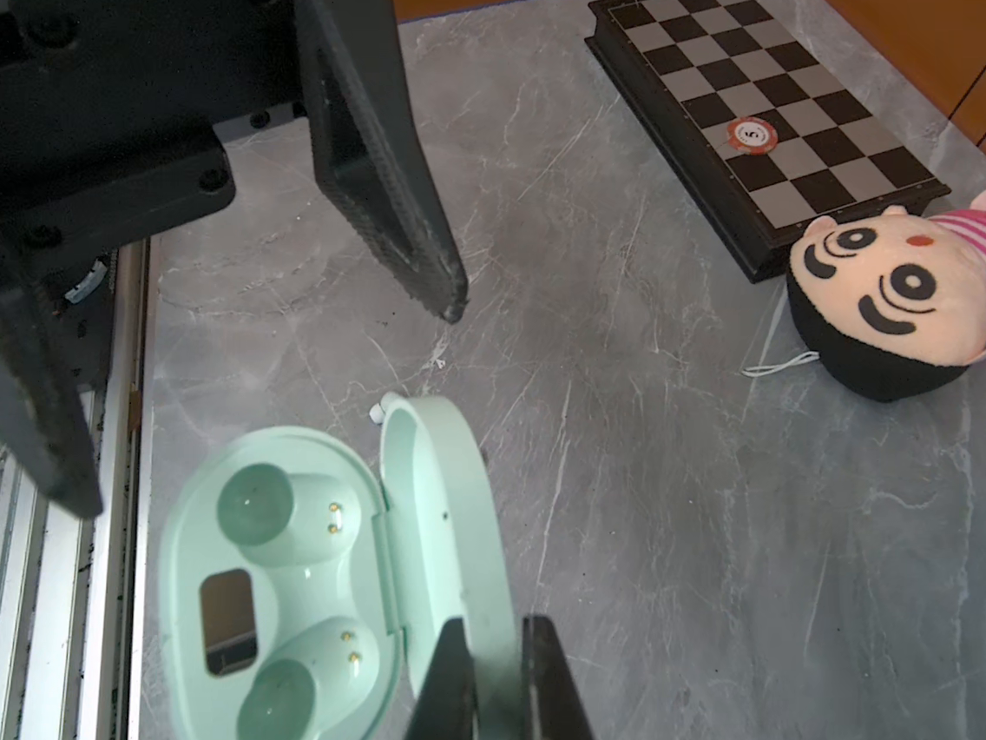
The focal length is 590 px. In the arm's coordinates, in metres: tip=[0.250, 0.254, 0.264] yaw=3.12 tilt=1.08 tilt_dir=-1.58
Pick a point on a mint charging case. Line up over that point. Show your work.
Mint charging case: pixel (364, 558)
Going straight down, the gripper lands at: (500, 715)
Offset right in the image ≈ -0.024 m
Offset up in the image ≈ 0.014 m
Image right, in the arm's axes = (cos(yaw), sin(yaw)) = (cos(3.12), sin(3.12)) = (-1.000, 0.022)
Image up, in the arm's axes = (-sin(yaw), cos(yaw)) = (-0.022, -1.000)
Move = offset right * image right + offset up * image up = -0.024 * (-1.000, 0.022) + 0.014 * (-0.022, -1.000) = (0.024, -0.015) m
Target = tip + move = (0.250, 0.254) + (0.024, -0.015) = (0.274, 0.239) m
Distance to move = sqrt(0.024^2 + (-0.015)^2) = 0.028 m
Lined up before moving (within 0.02 m)? 0.028 >= 0.02, so no
